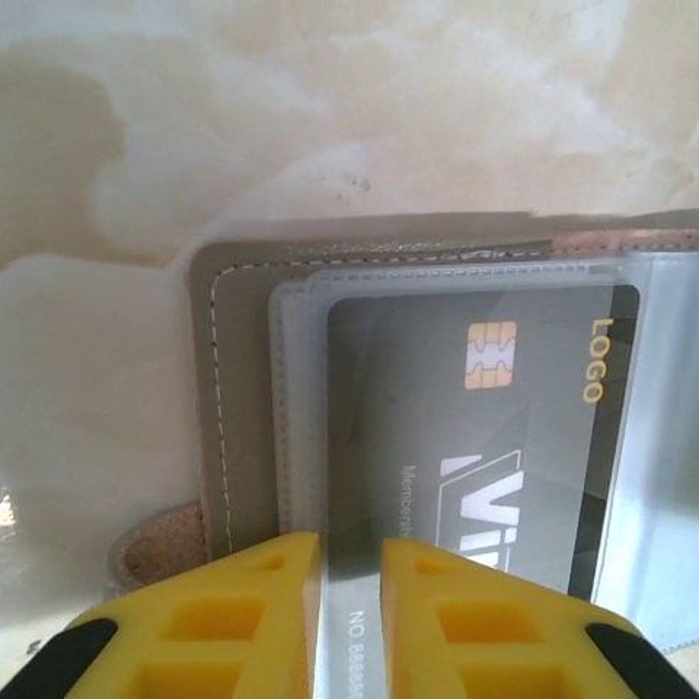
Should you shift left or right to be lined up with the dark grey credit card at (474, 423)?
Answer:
right
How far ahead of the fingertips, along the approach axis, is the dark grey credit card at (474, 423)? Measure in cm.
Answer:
~1.5 cm
